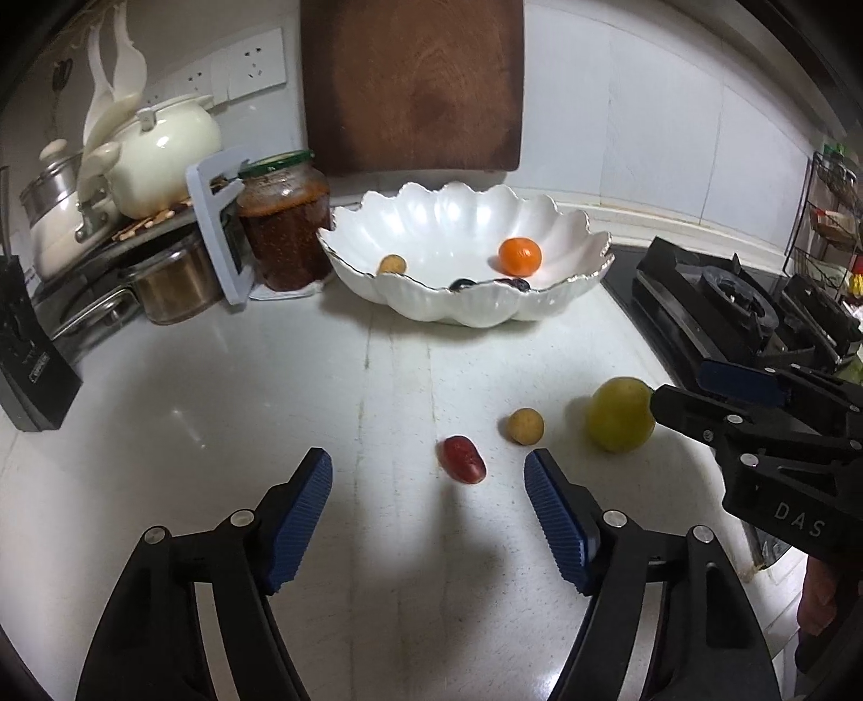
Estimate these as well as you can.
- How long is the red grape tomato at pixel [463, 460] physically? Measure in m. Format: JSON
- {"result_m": 0.031}
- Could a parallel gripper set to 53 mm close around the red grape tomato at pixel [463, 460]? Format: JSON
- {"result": true}
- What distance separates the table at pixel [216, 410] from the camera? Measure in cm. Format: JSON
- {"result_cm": 22.5}
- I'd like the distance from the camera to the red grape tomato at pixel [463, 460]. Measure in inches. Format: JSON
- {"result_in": 7.0}
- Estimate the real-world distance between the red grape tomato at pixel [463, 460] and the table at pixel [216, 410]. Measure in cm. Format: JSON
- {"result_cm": 19.5}
